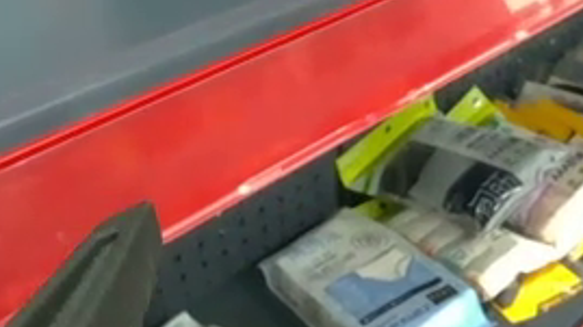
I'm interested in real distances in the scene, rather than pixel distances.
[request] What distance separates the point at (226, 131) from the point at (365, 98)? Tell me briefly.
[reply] About 56 mm apart.
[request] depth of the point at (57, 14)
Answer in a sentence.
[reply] I'd say 244 mm.
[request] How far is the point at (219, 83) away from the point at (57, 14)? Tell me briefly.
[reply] Roughly 58 mm in a straight line.
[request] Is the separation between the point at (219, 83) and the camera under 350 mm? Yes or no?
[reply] Yes.
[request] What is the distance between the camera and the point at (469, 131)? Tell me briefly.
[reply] Roughly 746 mm from the viewpoint.
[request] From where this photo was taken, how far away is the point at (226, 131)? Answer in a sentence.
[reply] The point at (226, 131) sits about 229 mm away.
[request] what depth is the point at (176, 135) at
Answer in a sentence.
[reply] It's roughly 221 mm from the lens.
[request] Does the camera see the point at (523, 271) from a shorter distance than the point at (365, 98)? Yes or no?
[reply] No.
